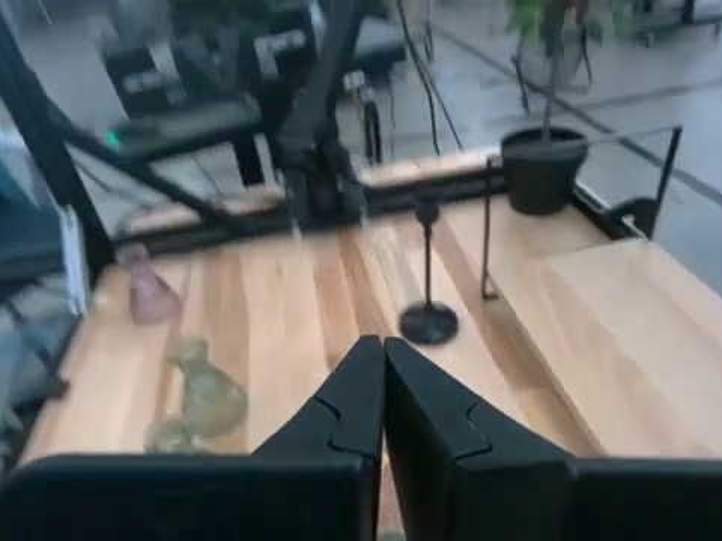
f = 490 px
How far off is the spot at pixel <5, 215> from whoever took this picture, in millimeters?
1634 millimeters.
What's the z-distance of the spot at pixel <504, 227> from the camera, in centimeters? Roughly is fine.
73 centimeters.
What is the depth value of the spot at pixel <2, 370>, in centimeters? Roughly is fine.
180 centimeters.
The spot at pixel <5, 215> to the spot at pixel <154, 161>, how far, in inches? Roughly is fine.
40 inches.
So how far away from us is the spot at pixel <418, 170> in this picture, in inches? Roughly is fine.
35 inches.
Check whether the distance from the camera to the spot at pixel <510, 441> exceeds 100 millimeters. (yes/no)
No.
